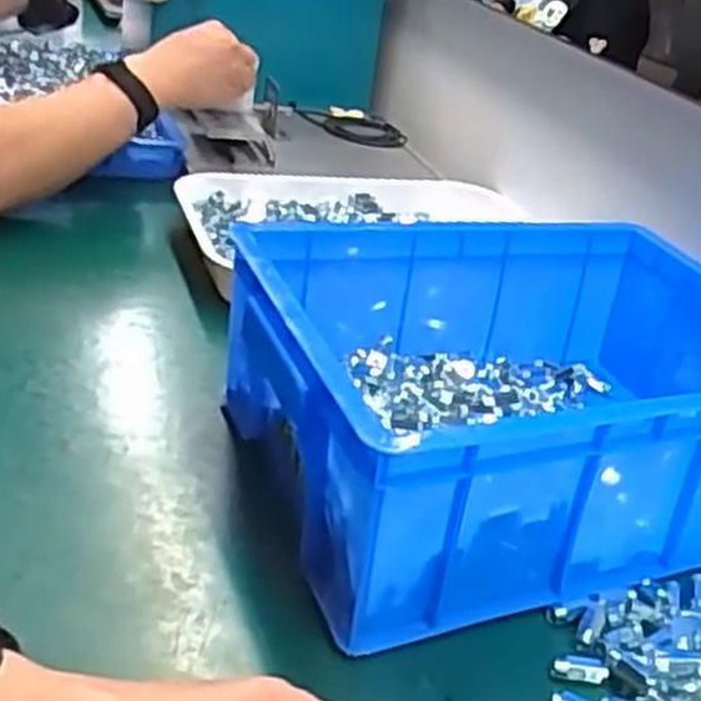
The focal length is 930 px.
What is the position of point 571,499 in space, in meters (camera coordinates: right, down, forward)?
(0.117, 0.078, 0.487)

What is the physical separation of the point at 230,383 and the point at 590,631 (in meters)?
0.295

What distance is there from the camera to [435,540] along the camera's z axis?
46.6cm

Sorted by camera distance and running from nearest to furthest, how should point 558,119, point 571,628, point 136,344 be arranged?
point 571,628 < point 136,344 < point 558,119

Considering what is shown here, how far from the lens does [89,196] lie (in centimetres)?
97.1

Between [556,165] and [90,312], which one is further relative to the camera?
[556,165]

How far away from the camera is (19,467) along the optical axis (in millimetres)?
590

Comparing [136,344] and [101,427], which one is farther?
[136,344]

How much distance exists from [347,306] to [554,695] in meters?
0.295

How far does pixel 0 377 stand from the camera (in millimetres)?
657

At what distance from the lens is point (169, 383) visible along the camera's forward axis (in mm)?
682

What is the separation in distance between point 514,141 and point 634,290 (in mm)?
349

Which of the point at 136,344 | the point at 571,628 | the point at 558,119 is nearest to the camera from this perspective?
the point at 571,628

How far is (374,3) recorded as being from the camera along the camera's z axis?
4.264 ft

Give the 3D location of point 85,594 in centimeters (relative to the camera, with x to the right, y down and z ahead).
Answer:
(-13.0, 12.1, 50.6)

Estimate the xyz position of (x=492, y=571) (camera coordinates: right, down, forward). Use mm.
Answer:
(76, 116, 495)

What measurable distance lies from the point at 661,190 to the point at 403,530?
48.7 centimetres

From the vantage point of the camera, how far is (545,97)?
93.1 cm

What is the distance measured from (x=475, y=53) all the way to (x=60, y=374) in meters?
0.647

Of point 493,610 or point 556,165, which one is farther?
point 556,165

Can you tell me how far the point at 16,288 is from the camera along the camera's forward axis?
79.8cm

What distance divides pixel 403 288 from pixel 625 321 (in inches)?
7.76

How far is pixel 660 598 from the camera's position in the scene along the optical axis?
51.0 cm
